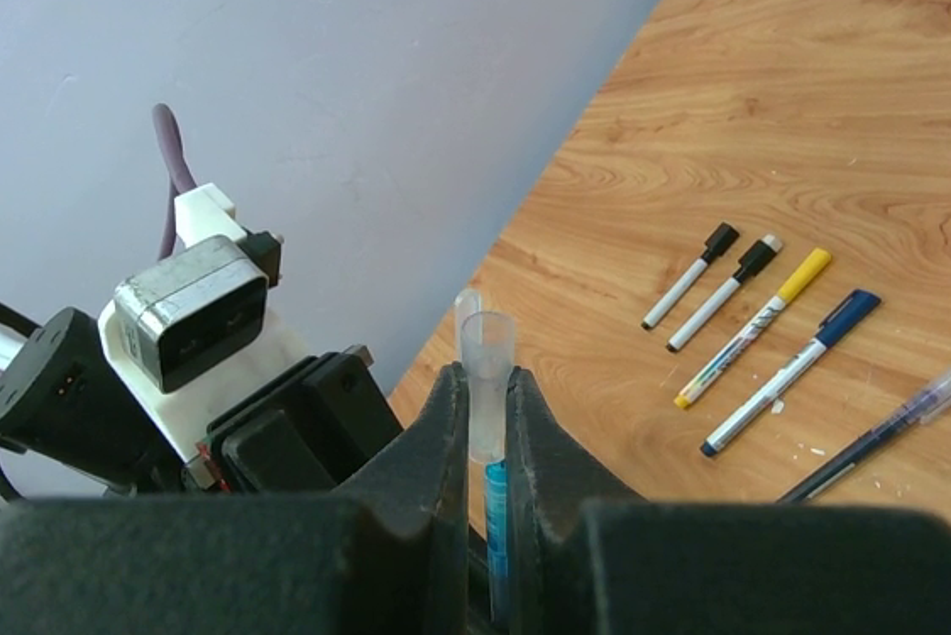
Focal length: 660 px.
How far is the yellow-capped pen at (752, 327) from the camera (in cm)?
43.6
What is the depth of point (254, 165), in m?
0.752
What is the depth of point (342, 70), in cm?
76.8
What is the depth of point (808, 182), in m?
0.487
